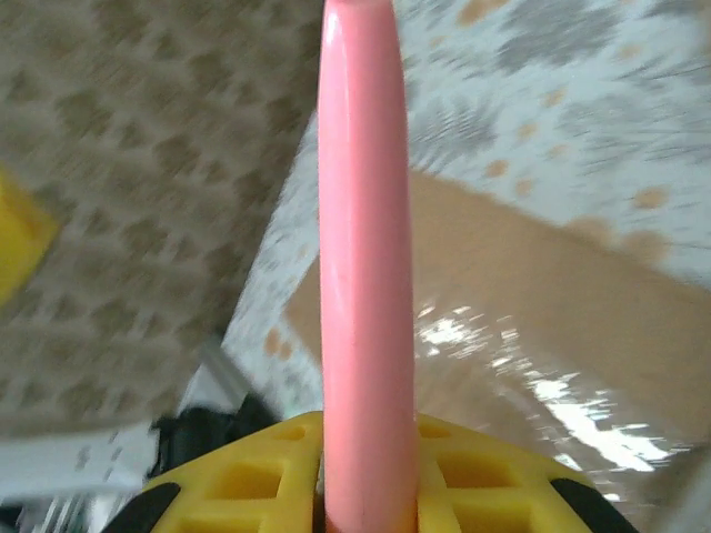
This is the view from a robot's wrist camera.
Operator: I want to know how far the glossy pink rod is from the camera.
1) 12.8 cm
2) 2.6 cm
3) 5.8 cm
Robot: 3) 5.8 cm
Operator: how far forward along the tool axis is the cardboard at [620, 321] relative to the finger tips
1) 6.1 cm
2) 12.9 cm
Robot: 1) 6.1 cm
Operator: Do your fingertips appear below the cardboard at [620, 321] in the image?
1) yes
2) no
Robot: 1) yes
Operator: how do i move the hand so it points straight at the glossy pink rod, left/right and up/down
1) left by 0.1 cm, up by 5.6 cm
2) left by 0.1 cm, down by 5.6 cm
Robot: 1) left by 0.1 cm, up by 5.6 cm
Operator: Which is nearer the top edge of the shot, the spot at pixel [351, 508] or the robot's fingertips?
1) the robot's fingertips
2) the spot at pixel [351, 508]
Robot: 1) the robot's fingertips
